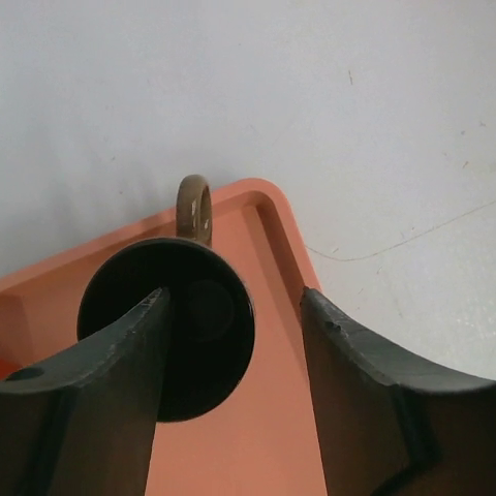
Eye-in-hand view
Q1. right of the claw: the mug at column 204, row 319?
A1. No.

Q2. Quick one: fingertip distance to the orange tray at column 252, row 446? In cm, please. No need to be exact.
A2. 12 cm.

Q3. Is the gripper going to be short of the mug at column 204, row 319 even after moving 5 cm in the direction it points?
A3. No.

